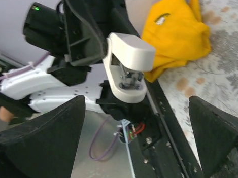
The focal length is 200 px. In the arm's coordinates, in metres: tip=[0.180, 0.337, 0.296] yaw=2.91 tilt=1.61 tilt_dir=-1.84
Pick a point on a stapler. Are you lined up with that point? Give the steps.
Stapler: at (128, 66)
Where the gripper would land if lowered vertically: (136, 100)
Offset right in the picture ≈ 0.014 m, ignoring height (the point only appears left of the landing spot because of the viewpoint)
Offset up in the picture ≈ 0.010 m
Picture right, in the arm's axes = (cos(yaw), sin(yaw)) = (cos(2.91), sin(2.91)) = (-0.973, 0.230)
Picture up, in the arm's axes = (-sin(yaw), cos(yaw)) = (-0.230, -0.973)
Move = offset right × picture right + offset up × picture up = 0.014 × (-0.973, 0.230) + 0.010 × (-0.230, -0.973) = (-0.016, -0.007) m
Goal = tip + move = (0.180, 0.337) + (-0.016, -0.007) = (0.164, 0.330) m
Length of the move = √((-0.016)² + (-0.007)²) = 0.017 m
Lined up (within 0.02 m)? 0.017 < 0.02, so yes
